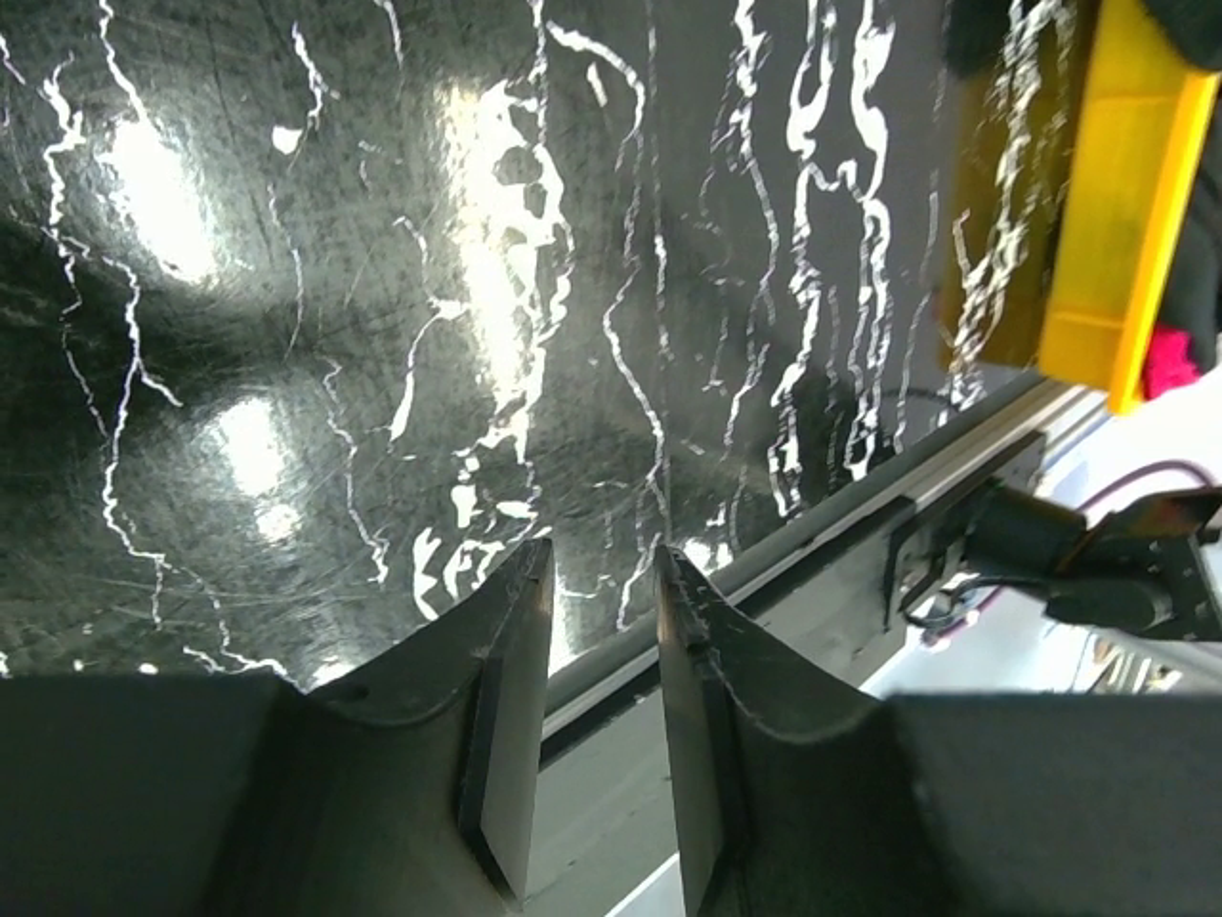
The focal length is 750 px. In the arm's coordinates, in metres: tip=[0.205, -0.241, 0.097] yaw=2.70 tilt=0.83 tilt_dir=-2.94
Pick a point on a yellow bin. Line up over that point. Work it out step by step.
Yellow bin: at (1148, 106)
Where the gripper would land: (400, 438)
Error right in the picture: about 0.411 m
Error up in the picture: about 0.102 m
Picture right, in the arm's axes = (cos(yaw), sin(yaw)) = (cos(2.70), sin(2.70)) = (-0.904, 0.427)
Picture up, in the arm's axes = (-sin(yaw), cos(yaw)) = (-0.427, -0.904)
Move = error right * picture right + error up * picture up = 0.411 * (-0.904, 0.427) + 0.102 * (-0.427, -0.904) = (-0.415, 0.083) m
Target = tip + move = (0.205, -0.241) + (-0.415, 0.083) = (-0.210, -0.158) m
Length of the move = sqrt((-0.415)^2 + 0.083^2) = 0.423 m
Lined up already (within 0.02 m)? 0.423 >= 0.02, so no
